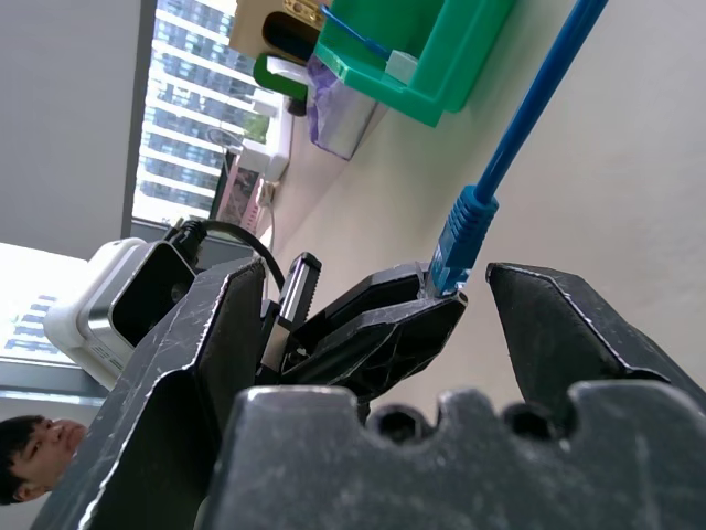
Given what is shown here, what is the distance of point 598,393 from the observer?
0.051 m

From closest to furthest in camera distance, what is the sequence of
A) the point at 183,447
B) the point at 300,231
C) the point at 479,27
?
the point at 183,447 → the point at 479,27 → the point at 300,231

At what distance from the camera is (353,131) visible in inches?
17.31

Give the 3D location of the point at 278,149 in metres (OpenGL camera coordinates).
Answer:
(-0.118, 0.200, -0.756)

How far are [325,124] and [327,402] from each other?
0.424 metres

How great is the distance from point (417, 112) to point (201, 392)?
0.857ft

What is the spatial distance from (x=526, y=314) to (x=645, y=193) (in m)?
0.118

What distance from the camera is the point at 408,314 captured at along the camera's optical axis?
11.6 centimetres

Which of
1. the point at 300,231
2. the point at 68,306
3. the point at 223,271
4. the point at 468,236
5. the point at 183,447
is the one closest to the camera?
the point at 183,447

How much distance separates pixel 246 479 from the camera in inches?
1.62

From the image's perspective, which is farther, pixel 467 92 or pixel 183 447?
pixel 467 92

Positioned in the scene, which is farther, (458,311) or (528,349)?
(458,311)

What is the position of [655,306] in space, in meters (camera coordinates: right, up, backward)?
(0.110, -0.015, -0.153)

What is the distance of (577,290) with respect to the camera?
0.075 meters

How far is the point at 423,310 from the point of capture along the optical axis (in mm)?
115

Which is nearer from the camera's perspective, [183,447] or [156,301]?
[183,447]

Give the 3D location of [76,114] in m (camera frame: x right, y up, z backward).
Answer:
(-0.501, 0.280, -0.801)

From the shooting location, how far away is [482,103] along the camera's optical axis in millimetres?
280

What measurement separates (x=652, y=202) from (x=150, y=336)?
0.178 m

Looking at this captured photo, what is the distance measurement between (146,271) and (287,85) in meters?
0.471

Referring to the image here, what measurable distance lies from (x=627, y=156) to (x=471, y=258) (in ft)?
0.375

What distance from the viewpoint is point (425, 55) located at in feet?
0.859

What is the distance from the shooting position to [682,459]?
42 millimetres
